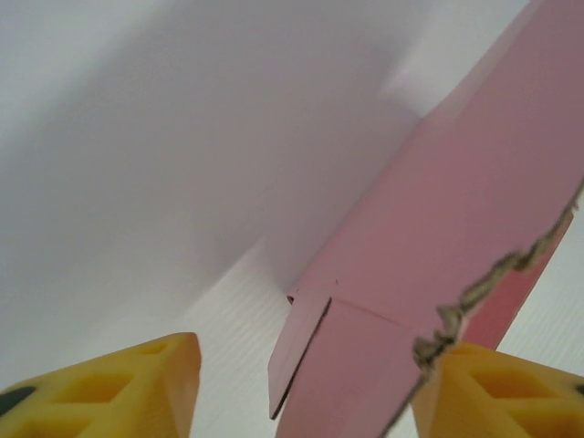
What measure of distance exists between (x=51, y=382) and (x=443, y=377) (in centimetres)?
7.6

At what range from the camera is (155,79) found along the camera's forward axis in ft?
0.68

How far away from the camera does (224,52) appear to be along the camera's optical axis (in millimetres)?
216

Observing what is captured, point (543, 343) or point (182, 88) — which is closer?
point (182, 88)

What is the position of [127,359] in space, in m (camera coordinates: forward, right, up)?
(0.075, -0.034, -0.030)

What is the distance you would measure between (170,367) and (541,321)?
27.0 centimetres

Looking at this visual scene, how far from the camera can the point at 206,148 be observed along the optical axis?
8.25 inches

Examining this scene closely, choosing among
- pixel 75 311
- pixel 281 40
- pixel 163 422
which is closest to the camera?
pixel 163 422

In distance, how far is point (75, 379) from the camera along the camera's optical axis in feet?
0.22

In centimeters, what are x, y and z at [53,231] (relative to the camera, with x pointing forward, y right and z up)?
(18.9, -12.5, -0.7)

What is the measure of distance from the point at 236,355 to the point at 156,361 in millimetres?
138

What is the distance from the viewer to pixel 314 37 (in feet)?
0.75

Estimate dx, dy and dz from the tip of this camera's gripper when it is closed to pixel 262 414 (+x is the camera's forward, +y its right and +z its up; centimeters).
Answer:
(11.1, -1.7, -7.8)

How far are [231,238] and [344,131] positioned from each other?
9.9 centimetres

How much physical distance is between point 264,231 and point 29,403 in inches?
6.18

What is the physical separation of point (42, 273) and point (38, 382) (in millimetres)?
144

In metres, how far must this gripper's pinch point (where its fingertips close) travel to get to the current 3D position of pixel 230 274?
0.12

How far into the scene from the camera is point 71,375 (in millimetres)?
69

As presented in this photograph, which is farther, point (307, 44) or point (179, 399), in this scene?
point (307, 44)

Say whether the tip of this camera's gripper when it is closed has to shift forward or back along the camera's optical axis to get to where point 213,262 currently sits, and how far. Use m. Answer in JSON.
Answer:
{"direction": "forward", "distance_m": 0.112}

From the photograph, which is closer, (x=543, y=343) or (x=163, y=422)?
(x=163, y=422)

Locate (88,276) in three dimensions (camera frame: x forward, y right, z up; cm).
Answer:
(19.1, -10.8, -3.1)

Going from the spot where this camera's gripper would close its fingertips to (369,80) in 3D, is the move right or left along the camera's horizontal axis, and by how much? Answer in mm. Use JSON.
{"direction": "right", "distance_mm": 51}

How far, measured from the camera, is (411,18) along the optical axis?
9.71 inches

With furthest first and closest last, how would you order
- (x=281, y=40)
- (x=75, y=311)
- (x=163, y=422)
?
(x=281, y=40), (x=75, y=311), (x=163, y=422)

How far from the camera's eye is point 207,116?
0.693ft

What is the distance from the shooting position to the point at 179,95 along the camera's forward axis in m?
0.21
